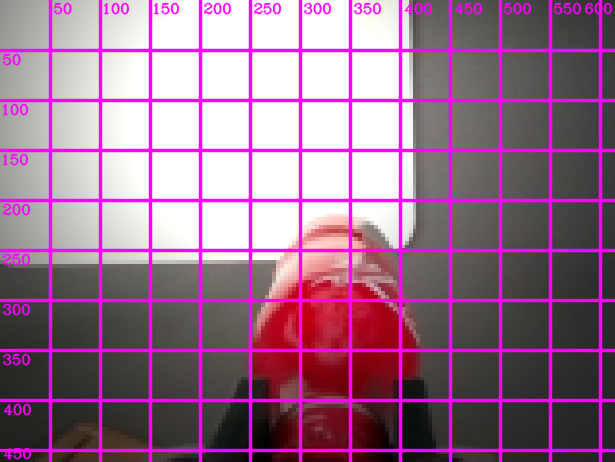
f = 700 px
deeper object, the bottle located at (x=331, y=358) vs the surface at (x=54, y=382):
The surface at (x=54, y=382)
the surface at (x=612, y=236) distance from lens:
569 mm
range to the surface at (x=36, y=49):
589 mm
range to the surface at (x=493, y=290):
587 mm
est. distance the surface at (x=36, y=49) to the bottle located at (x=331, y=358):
513 mm
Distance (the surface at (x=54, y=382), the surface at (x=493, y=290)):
392 mm
